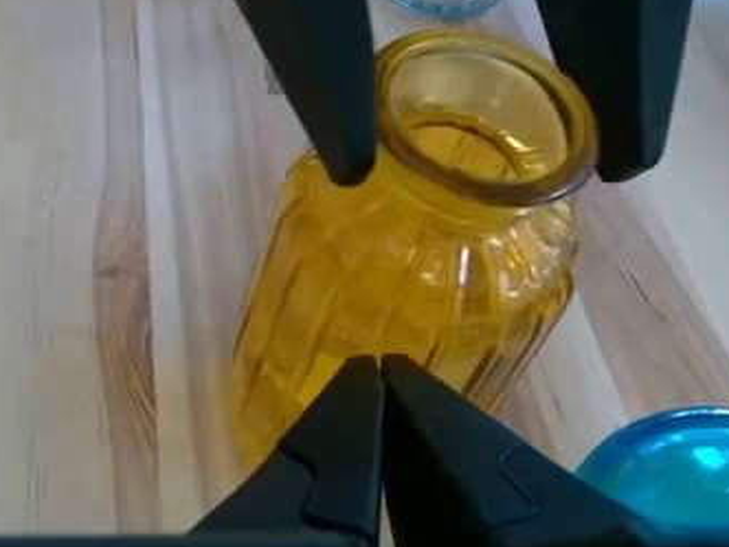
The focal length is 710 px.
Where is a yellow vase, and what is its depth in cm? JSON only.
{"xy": [418, 260], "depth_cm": 11.0}
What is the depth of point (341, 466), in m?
0.069
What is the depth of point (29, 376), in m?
0.185
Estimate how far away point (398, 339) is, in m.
0.116
